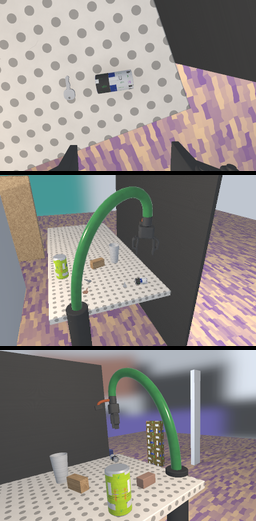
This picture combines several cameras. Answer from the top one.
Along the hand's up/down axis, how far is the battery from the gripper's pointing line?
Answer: 1.1 inches up relative to the gripper axis.
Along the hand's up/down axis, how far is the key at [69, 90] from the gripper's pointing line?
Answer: 0.3 inches up relative to the gripper axis.
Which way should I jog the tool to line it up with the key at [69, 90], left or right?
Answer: Left, no doubt.
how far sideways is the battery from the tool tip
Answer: From here, 0.1 inches to the left.
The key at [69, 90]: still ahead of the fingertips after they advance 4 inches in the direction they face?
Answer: yes
